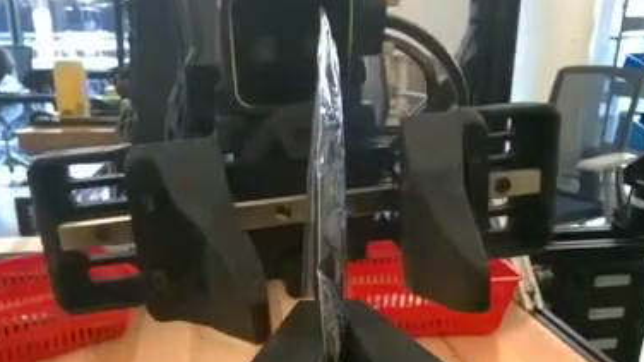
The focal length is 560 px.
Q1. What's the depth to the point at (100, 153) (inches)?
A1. 7 inches

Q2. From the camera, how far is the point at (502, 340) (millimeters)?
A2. 482 millimeters

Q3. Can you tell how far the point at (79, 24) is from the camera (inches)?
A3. 151 inches

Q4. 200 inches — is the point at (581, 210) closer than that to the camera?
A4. yes

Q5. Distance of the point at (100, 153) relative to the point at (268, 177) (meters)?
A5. 0.06 meters

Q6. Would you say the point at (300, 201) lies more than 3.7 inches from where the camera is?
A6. yes

